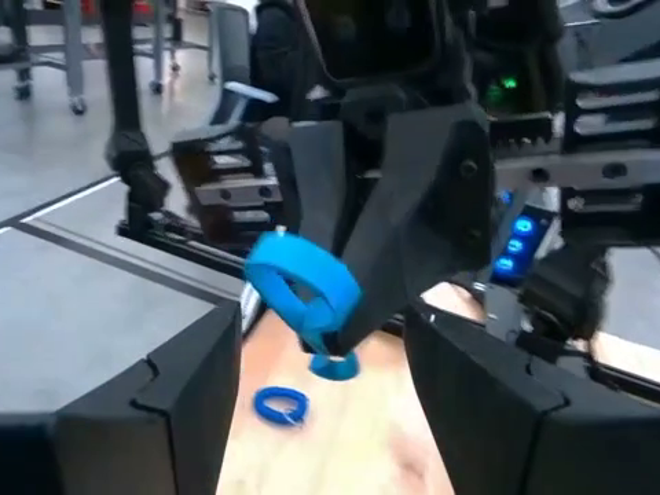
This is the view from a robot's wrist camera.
Looking at the image, does the blue loop clip located at (286, 418) sit to the right of the end effector? Answer yes or no. no
For the gripper to line up with the blue loop clip located at (286, 418), what vertical move in the end effector's frame is needed? [centimetres] 28 down
Along the line the hand is pointing, how far ahead of the fingertips does the blue loop clip located at (286, 418) lie? [centimetres] Just the number. 28
